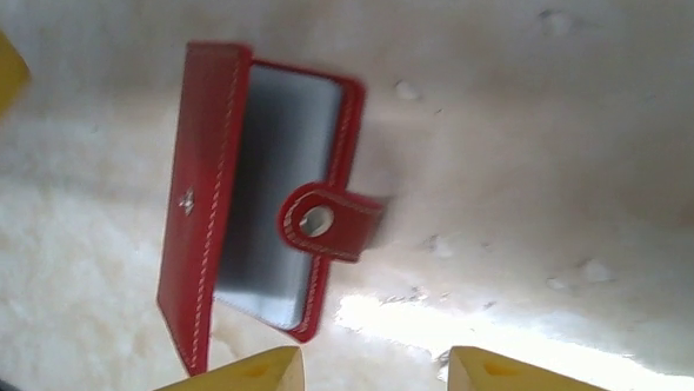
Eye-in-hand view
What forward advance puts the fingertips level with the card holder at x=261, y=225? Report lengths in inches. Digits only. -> 3.5
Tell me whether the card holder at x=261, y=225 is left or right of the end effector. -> left
